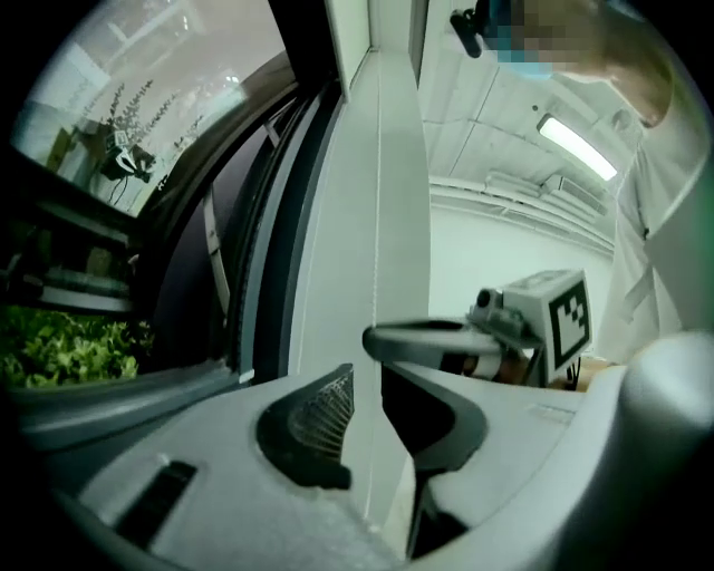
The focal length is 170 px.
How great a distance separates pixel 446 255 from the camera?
68.96 inches

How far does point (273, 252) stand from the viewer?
10.35 inches

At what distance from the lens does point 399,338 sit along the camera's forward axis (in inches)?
4.72

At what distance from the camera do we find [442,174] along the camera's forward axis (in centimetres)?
167.8

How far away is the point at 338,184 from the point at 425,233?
0.196m

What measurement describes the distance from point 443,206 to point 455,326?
2105mm

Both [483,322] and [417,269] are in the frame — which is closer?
[483,322]

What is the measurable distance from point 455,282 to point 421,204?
170.5 cm

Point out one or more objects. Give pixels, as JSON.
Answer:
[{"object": "thin strand", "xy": [375, 223]}]

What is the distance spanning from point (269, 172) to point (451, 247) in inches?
76.83

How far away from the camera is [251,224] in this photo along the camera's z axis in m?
0.224

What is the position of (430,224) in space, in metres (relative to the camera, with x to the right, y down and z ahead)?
(0.125, -0.107, 0.278)

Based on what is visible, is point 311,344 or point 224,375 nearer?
point 224,375

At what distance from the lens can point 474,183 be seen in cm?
134.3

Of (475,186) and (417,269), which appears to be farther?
(475,186)

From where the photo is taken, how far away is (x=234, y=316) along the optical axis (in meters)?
0.208

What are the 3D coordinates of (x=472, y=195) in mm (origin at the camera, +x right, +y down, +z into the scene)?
(1202, -952, 1483)

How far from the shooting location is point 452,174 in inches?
64.28
